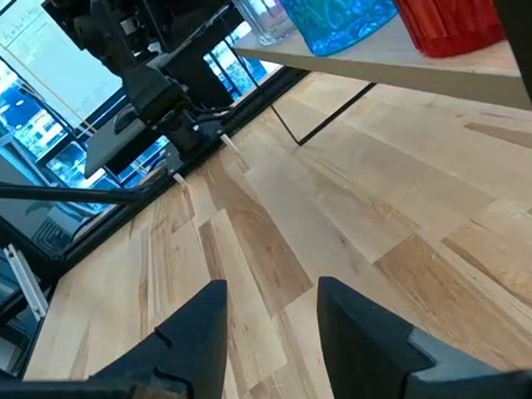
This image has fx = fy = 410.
Q: For alignment with the blue vase at pixel (333, 23), is a rightward move of the end effector required?
A: Yes
Q: Quick one: lateral offset from the jaws to the red vase at pixel (453, 25) in centimeters?
A: Right by 6.0 centimeters
Q: How far forward must the end effector still travel before its fingertips draw level with the blue vase at pixel (333, 23) in centimeters?
A: Approx. 13.0 centimeters
Q: How far away along the pointing direction is the red vase at pixel (453, 25) from the gripper fingertips in centimeters?
A: Approx. 4.9 centimeters
Q: To point directly at the blue vase at pixel (333, 23), which way does the arm need to shift in the wrist camera view, upward or downward?
A: Up
